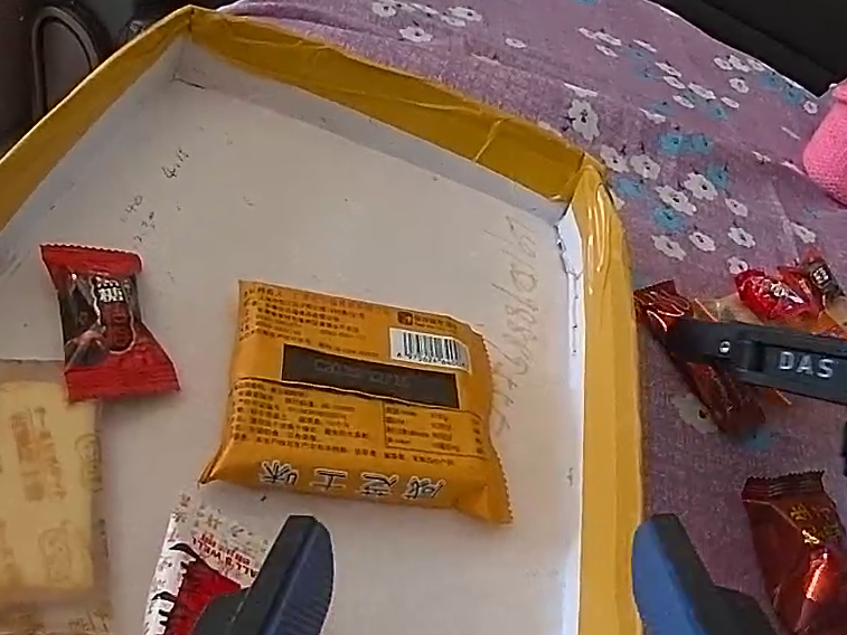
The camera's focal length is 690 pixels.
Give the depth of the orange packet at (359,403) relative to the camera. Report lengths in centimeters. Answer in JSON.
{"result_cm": 21.2}

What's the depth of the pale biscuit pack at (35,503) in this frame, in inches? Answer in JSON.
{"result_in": 6.2}

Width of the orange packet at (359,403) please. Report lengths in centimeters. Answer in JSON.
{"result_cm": 8.6}

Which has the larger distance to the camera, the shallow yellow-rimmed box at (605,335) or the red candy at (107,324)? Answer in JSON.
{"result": "shallow yellow-rimmed box"}

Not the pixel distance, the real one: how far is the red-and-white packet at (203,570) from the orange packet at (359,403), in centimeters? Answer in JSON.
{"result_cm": 7.2}

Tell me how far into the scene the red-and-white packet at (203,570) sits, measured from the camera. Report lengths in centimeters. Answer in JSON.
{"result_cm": 16.7}

